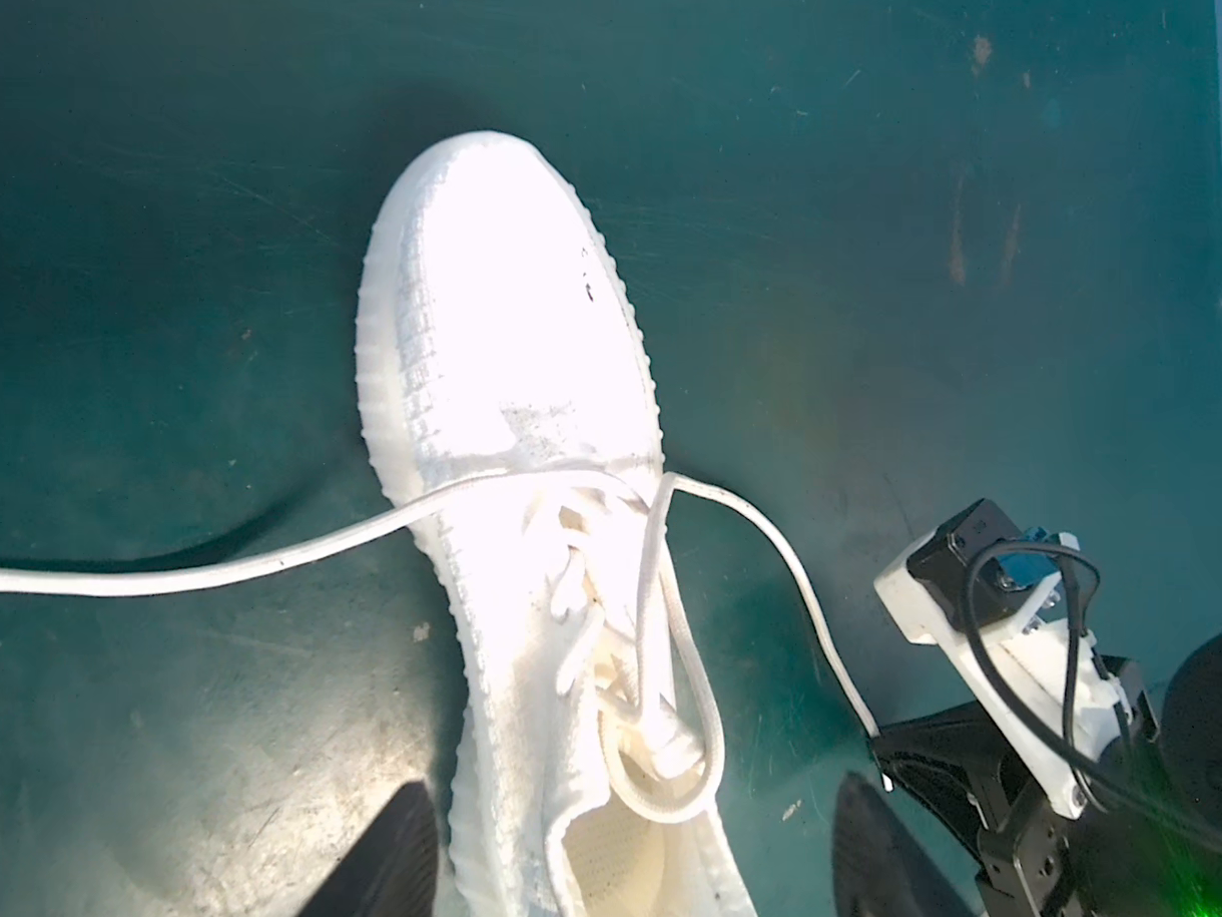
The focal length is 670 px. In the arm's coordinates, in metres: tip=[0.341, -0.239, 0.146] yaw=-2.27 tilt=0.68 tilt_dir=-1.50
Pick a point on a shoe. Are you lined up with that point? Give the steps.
Shoe: at (501, 351)
Where the gripper would land if lowered vertically: (407, 577)
Offset right in the image ≈ 0.018 m
Offset up in the image ≈ 0.064 m
Image right, in the arm's axes = (cos(yaw), sin(yaw)) = (cos(-2.27), sin(-2.27)) = (-0.644, -0.765)
Image up, in the arm's axes = (-sin(yaw), cos(yaw)) = (0.765, -0.644)
Move = offset right × image right + offset up × image up = 0.018 × (-0.644, -0.765) + 0.064 × (0.765, -0.644) = (0.037, -0.055) m
Target = tip + move = (0.341, -0.239) + (0.037, -0.055) = (0.378, -0.294) m
Length of the move = √(0.037² + (-0.055)²) = 0.066 m
Lined up (within 0.02 m)? 0.066 ≥ 0.02, so no
